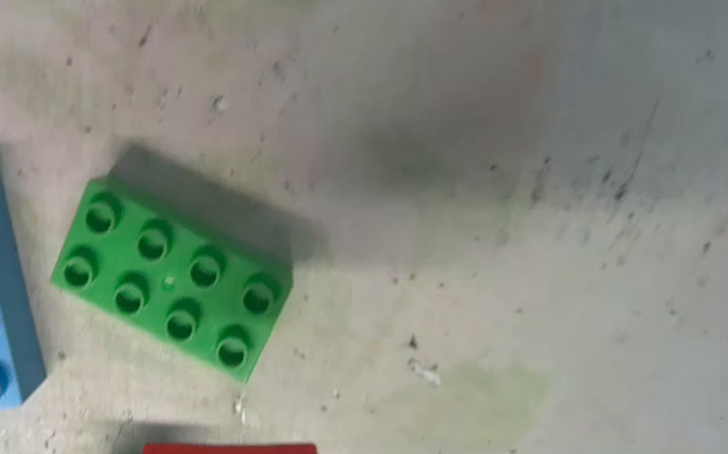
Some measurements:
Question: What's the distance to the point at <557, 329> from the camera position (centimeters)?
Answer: 20.3 centimeters.

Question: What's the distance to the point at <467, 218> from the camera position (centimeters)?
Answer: 19.4 centimeters.

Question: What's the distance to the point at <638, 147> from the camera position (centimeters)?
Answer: 19.8 centimeters.

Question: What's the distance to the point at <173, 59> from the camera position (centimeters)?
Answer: 17.6 centimeters.

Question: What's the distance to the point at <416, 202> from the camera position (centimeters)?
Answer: 19.2 centimeters.

